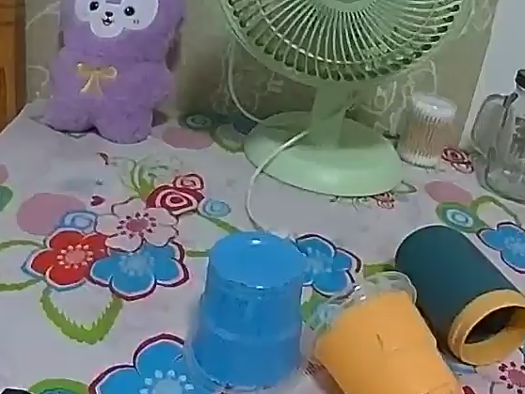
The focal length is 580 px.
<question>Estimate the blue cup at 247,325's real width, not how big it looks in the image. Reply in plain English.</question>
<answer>Probably around 58 millimetres.</answer>
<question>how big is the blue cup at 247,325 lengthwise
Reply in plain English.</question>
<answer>I'd guess 93 millimetres.</answer>
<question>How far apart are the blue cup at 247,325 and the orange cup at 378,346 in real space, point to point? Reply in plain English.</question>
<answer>About 72 millimetres apart.</answer>
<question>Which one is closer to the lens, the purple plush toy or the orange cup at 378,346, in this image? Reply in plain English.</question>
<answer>The orange cup is nearer.</answer>
